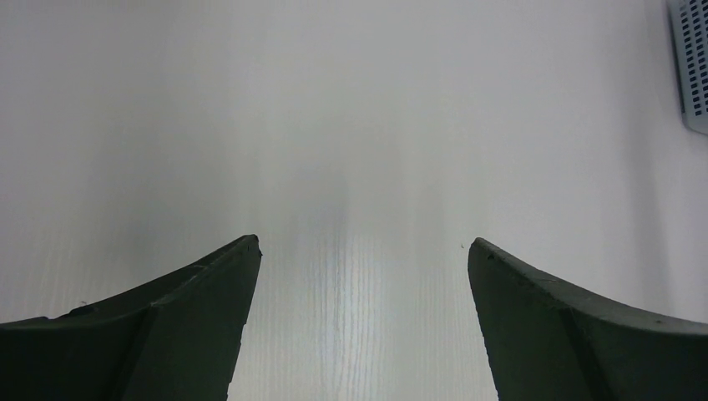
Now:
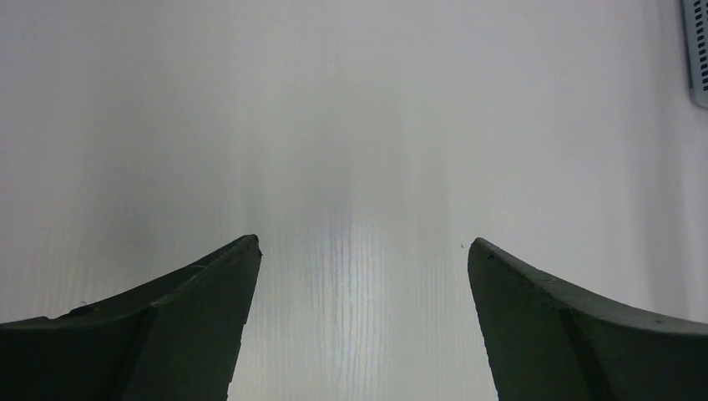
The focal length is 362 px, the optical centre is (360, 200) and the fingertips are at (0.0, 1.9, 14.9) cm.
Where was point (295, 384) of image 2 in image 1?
[297, 391]
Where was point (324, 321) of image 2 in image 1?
[326, 329]
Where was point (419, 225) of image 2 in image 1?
[418, 233]
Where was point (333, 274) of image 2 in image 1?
[335, 282]
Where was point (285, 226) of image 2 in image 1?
[287, 234]
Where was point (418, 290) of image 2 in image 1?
[418, 297]
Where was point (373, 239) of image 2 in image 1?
[374, 249]
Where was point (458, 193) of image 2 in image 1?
[456, 199]
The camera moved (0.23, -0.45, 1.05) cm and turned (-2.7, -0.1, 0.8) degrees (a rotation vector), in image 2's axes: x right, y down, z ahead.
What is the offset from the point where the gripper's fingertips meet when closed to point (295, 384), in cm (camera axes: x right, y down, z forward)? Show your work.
Match in image 1: (297, 391)
Lens distortion: small
Without the rotation = (297, 391) rotated by (2.7, 0.1, -0.8) degrees = (302, 370)
Parallax in y = 370 - 384 = -14 px
Pixels from centre = 370 - 200 = 170 px
Depth = (focal length · move down - pixels from centre · move ahead) / parallax = (362 · (-0.45) - 170 · 1.05) / (-14) = (-162.9 - 178.5) / (-14) = -341.4 / (-14) = 24.4 cm
Right of the camera = (x - centre x) · depth / focal length = (295 - 360) · 24.4 / 362 = -4.4 cm
Down from the camera = (y - centre y) · depth / focal length = (384 - 200) · 24.4 / 362 = 12.4 cm
Offset = (right, down, depth) - fingertips = (-4.4, 12.4, 24.4) - (0.0, 1.9, 14.9) = (-4.4, 10.5, 9.5) cm
Would the fingertips close on that exact spot? no
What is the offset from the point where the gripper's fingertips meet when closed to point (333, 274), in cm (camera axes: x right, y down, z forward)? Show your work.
Match in image 1: (335, 282)
Lens distortion: small
Without the rotation = (335, 282) rotated by (2.7, 0.1, -0.8) degrees = (337, 265)
Parallax in y = 265 - 274 = -9 px, too small to triangulate
Depth ≈ 26.3 cm
Right of the camera = (x - centre x) · depth / focal length = (333 - 360) · 26.3 / 362 = -2.0 cm
Down from the camera = (y - centre y) · depth / focal length = (274 - 200) · 26.3 / 362 = 5.4 cm
Offset = (right, down, depth) - fingertips = (-2.0, 5.4, 26.3) - (0.0, 1.9, 14.9) = (-2.0, 3.5, 11.4) cm
Would the fingertips close on that exact spot? no
